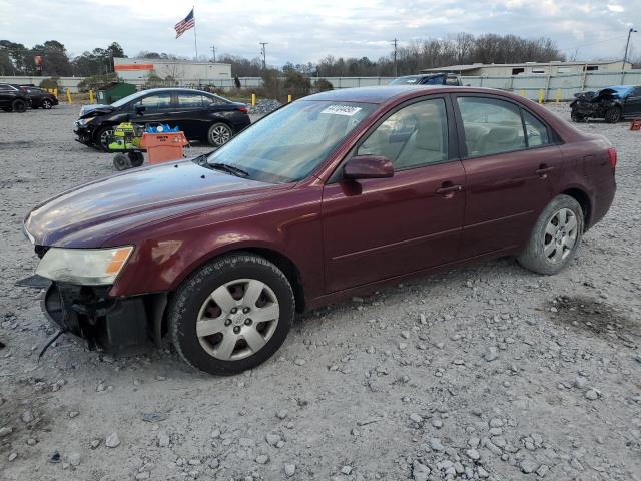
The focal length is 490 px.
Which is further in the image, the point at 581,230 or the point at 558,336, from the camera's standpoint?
the point at 581,230

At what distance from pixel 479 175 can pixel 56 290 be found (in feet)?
9.77

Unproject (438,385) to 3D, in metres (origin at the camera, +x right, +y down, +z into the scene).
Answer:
(0.69, 0.85, 2.88)

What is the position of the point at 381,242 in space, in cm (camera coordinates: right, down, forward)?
(41, 1, 333)

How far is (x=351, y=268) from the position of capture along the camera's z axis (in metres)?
3.27

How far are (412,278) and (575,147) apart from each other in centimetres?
195

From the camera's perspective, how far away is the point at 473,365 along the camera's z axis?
308 cm

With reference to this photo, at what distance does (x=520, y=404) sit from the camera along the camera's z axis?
2705 mm

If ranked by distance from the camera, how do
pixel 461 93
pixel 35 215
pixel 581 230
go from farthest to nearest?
pixel 581 230 → pixel 461 93 → pixel 35 215

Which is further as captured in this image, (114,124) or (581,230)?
(114,124)

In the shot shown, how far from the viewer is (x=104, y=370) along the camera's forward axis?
3.04 meters

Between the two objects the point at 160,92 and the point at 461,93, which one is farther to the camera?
the point at 160,92

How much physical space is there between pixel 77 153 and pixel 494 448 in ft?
40.3

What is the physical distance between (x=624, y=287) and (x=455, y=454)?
107 inches

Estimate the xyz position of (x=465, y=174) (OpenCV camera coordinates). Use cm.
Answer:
(106, -48, 360)

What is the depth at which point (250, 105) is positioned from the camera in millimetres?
29688

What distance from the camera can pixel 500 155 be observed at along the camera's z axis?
150 inches

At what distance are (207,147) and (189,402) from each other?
11.1 meters

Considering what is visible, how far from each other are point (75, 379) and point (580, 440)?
9.18 feet

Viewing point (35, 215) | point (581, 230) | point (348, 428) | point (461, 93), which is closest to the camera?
point (348, 428)

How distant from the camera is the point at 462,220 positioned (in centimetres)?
366

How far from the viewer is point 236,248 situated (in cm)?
279

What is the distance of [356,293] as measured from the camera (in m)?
3.39
